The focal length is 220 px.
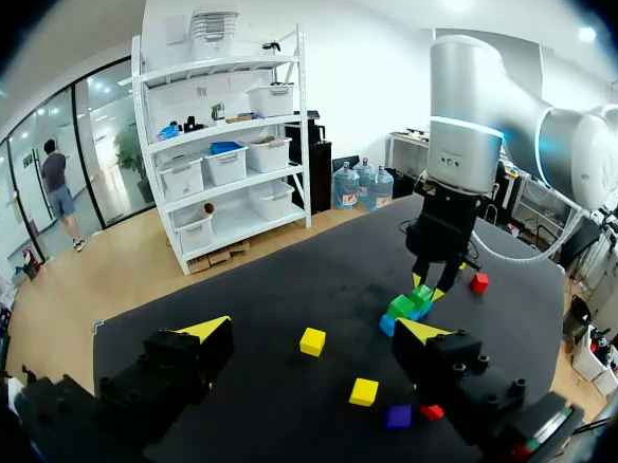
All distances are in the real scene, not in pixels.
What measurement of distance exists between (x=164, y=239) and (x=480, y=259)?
7.971 feet

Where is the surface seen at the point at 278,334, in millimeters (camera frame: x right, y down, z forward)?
(-50, 169, 337)

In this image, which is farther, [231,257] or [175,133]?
[231,257]

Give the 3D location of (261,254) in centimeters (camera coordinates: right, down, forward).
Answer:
(-37.1, 17.8, 172.3)

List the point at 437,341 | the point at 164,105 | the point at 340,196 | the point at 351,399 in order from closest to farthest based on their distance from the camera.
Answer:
the point at 437,341 < the point at 351,399 < the point at 164,105 < the point at 340,196

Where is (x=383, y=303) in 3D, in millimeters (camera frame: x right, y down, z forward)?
(139, 134, 383)

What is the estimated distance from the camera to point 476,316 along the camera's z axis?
1.056ft

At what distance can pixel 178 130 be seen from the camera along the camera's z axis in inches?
46.17

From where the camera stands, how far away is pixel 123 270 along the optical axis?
1.53 meters

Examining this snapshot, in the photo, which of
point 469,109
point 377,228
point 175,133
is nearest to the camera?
point 469,109

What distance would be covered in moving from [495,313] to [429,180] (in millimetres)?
330

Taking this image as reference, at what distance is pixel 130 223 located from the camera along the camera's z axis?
7.526ft

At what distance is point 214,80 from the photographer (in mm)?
1395

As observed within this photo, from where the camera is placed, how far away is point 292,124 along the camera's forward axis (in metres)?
1.82

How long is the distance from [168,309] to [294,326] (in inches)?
10.31

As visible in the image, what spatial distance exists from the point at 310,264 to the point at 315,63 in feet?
7.02

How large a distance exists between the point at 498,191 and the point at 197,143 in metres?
2.53

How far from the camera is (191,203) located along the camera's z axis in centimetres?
131.8

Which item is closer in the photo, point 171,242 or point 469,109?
point 469,109

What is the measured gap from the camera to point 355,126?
232.9 cm

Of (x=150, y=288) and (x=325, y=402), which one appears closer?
(x=325, y=402)

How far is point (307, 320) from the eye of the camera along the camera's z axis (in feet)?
1.18

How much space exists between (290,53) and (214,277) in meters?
2.09
